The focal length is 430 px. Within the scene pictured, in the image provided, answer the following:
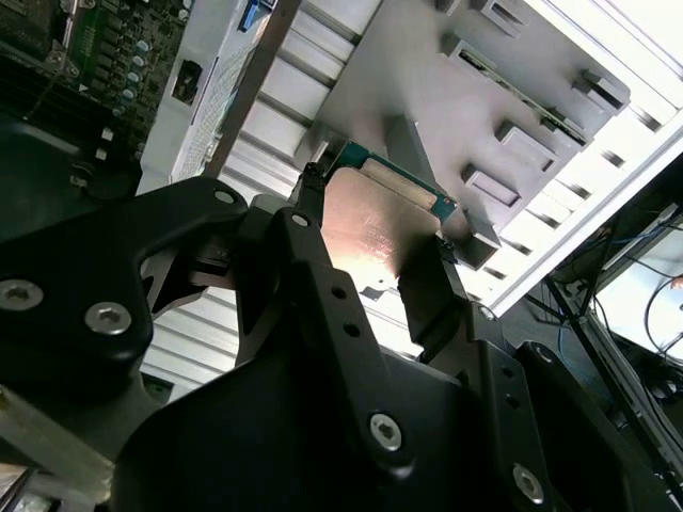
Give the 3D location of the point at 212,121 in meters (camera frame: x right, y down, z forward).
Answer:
(-0.086, -0.090, 0.287)

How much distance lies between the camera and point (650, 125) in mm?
372

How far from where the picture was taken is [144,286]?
8.7 cm

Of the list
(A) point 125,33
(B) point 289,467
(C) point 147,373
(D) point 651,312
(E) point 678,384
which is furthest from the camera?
(E) point 678,384

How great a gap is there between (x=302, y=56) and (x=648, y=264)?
1408 millimetres

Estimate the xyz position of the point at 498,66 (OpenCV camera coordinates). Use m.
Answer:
(0.129, -0.151, 0.340)

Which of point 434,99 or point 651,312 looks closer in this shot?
point 434,99

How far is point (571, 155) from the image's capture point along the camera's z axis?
0.38 meters

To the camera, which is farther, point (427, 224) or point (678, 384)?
point (678, 384)

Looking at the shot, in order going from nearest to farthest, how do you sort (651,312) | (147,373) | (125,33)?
(125,33), (147,373), (651,312)

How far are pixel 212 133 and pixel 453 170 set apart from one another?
0.701ft

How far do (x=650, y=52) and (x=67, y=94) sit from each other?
1.550ft

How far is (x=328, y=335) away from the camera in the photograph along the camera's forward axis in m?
0.07

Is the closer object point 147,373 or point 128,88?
point 128,88

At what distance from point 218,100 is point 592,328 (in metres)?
1.21

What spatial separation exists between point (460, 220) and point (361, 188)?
30.7 centimetres

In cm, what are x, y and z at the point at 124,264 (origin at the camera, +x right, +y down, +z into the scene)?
(-3.8, 0.2, 7.4)

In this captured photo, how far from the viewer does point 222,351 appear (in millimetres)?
551

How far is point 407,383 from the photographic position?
0.272 ft

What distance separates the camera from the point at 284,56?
34.4cm

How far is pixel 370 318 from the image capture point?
512 millimetres

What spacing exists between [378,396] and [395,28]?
1.073 feet

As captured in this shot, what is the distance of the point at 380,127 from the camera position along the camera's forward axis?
371 mm
